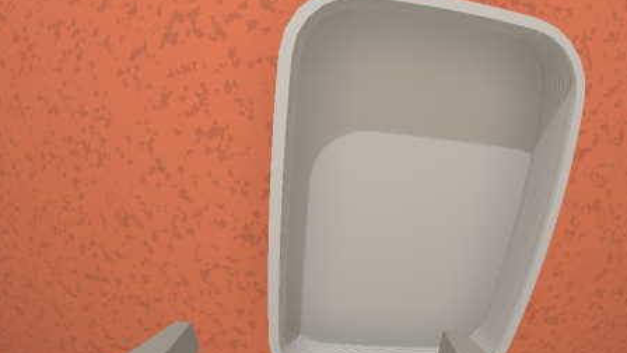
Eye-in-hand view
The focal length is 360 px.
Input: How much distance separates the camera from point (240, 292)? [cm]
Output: 25.3 cm.
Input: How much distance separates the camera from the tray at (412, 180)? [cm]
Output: 21.5 cm.
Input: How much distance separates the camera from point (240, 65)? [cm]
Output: 20.5 cm.
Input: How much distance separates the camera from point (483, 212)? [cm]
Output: 21.7 cm.
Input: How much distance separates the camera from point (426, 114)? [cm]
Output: 20.2 cm.
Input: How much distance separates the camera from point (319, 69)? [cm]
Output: 20.0 cm.
